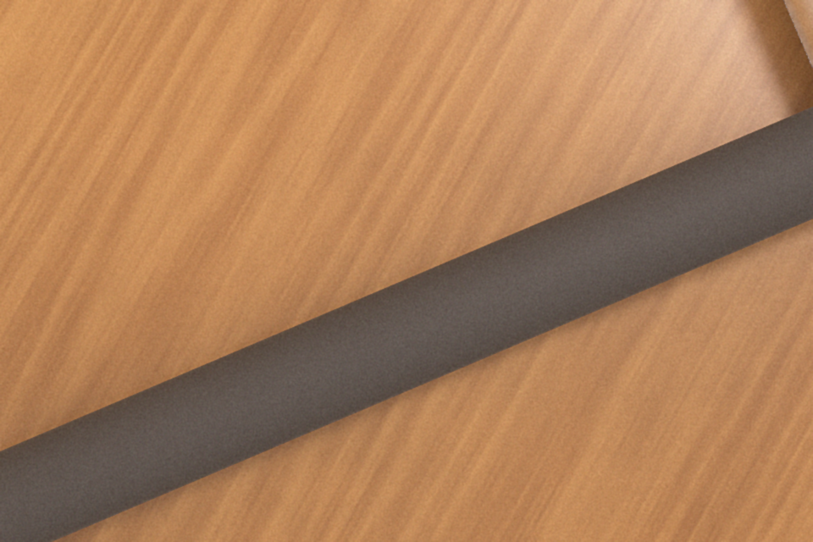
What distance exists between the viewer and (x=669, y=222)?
0.36m

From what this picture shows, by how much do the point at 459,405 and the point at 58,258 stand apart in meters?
0.11

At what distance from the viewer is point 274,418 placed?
35.8 cm

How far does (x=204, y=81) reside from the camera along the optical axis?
0.38 metres

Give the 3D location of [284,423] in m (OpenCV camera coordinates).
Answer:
(-0.029, 0.036, 0.359)

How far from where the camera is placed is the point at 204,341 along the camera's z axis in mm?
383

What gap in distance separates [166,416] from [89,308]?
0.137ft

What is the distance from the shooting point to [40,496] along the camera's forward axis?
35.7cm

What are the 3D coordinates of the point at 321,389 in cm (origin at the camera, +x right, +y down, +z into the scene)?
(-2.0, 2.8, 35.7)

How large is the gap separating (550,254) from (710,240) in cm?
3.8

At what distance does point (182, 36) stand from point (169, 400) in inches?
3.64

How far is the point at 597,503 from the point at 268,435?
0.09 m

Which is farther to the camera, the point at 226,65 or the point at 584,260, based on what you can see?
the point at 226,65

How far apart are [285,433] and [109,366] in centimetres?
5.2

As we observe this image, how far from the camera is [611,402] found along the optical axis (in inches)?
15.04

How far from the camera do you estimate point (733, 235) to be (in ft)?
1.18

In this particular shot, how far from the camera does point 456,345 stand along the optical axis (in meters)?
0.36

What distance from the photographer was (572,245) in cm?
35.8

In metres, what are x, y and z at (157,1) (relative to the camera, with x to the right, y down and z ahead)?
(-0.062, -0.068, 0.384)
